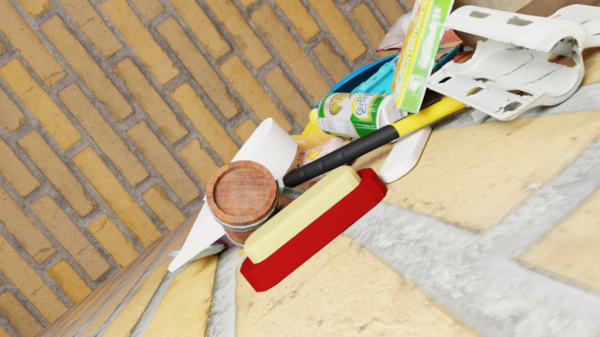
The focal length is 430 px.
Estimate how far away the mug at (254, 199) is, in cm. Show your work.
Edge pixels: (235, 245), (297, 189)
Actual span across the view: about 10.3 cm
Span in the image = sqrt((297 - 235)^2 + (245 - 189)^2) = 84 px
Distance = focal length * actual span / span in the image = 430 * 10.3 / 84 = 52.7 cm
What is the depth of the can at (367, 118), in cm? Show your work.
Edge pixels: (317, 111), (407, 114)
Actual span across the view: about 13.0 cm
Span in the image = sqrt((407 - 317)^2 + (114 - 111)^2) = 90 px
Distance = focal length * actual span / span in the image = 430 * 13.0 / 90 = 62.1 cm
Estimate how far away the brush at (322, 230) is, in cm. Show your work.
Edge pixels: (247, 281), (379, 178)
Actual span across the view: about 17.5 cm
Span in the image = sqrt((379 - 247)^2 + (281 - 178)^2) = 167 px
Distance = focal length * actual span / span in the image = 430 * 17.5 / 167 = 45.1 cm
